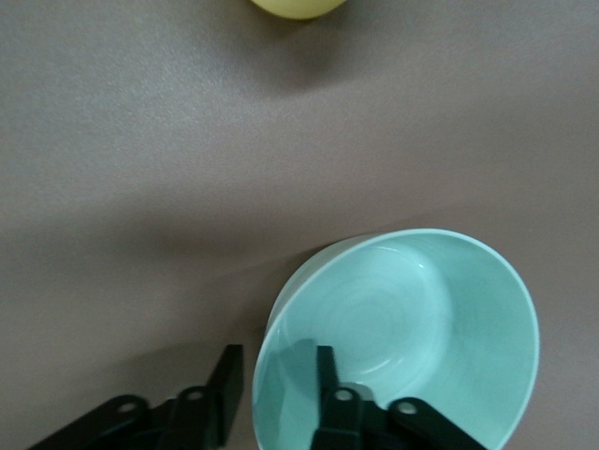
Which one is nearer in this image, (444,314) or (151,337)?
(151,337)

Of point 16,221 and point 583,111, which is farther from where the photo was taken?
point 583,111

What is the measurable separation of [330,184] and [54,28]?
4.59 inches

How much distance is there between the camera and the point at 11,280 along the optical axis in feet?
0.455

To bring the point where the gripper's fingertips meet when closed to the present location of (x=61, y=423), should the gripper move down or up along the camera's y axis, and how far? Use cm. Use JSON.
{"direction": "down", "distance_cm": 2.1}

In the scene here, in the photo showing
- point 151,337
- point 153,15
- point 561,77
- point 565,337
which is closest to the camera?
point 153,15

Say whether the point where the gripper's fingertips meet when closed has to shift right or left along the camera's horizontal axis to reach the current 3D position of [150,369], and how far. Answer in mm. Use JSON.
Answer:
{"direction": "left", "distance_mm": 57}

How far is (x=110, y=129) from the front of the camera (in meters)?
0.136

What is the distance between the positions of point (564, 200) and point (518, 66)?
3.00 inches

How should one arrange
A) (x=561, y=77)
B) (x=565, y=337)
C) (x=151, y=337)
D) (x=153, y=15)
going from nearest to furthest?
(x=153, y=15)
(x=151, y=337)
(x=561, y=77)
(x=565, y=337)

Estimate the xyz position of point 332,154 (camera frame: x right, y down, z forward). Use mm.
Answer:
(13, -33, 158)

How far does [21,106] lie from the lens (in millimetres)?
128

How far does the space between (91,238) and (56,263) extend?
16 millimetres

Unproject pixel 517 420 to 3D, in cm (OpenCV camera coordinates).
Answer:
(9.5, 8.5, 16.0)

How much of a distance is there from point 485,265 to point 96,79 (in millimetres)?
171

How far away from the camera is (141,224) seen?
0.146 m

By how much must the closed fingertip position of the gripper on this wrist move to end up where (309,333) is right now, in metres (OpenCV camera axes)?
(0.014, -0.013, 0.007)

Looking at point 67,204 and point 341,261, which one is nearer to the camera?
point 67,204

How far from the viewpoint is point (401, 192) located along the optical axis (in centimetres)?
17.0

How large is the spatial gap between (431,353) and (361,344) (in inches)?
1.55

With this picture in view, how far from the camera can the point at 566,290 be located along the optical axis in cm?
20.6

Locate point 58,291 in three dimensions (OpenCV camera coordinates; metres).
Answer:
(-0.097, 0.025, 0.143)

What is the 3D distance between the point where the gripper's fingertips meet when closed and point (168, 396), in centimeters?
5.2

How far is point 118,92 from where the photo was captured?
134 millimetres

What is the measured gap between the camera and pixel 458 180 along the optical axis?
0.575 feet

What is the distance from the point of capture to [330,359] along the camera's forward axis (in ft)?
0.480

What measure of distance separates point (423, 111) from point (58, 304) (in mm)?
175
